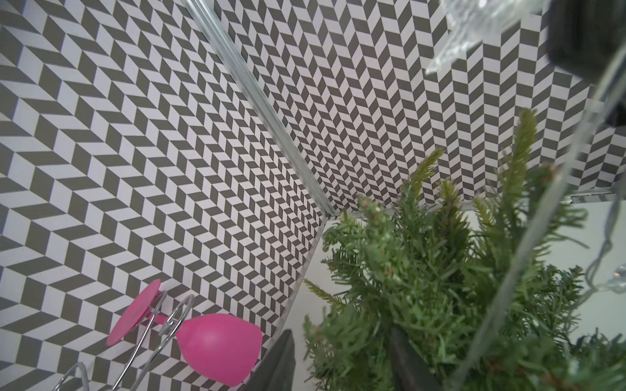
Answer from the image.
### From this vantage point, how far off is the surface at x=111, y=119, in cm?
34.7

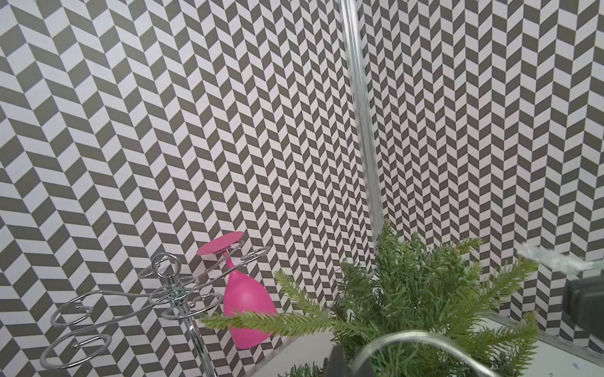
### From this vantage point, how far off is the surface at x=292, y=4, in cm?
61.2

